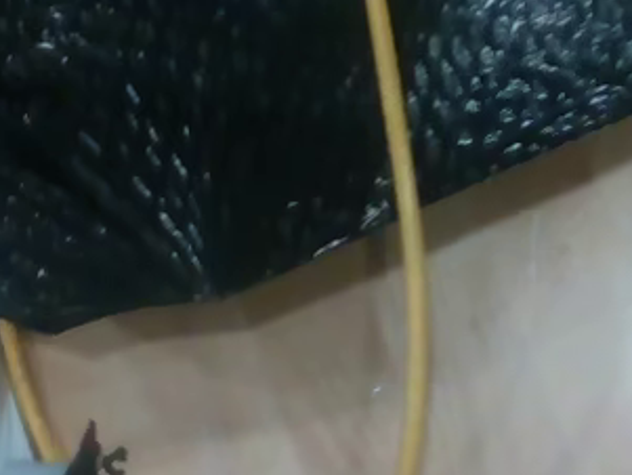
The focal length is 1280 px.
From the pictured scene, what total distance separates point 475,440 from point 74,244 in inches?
5.59

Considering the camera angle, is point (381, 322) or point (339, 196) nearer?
point (339, 196)

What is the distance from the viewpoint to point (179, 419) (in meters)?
0.448

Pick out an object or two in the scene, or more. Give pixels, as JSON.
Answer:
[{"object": "cable", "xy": [393, 125]}]

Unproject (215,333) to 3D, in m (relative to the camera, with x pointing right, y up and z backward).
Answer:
(-0.034, -0.032, -0.447)

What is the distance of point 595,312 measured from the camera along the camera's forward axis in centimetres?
40.6

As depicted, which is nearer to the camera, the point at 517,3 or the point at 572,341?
the point at 517,3

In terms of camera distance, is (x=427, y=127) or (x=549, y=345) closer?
(x=427, y=127)

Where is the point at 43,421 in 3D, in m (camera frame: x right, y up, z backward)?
(-0.091, -0.062, -0.454)

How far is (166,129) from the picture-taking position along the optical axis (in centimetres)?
40.0

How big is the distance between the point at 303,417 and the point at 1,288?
0.105 metres

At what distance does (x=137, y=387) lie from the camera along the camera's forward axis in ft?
1.484

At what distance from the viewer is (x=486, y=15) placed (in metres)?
0.372

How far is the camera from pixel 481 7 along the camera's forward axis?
373 millimetres

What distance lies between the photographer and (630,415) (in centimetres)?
40.3

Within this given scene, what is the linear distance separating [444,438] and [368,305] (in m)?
0.051

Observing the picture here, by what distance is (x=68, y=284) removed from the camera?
0.414 metres
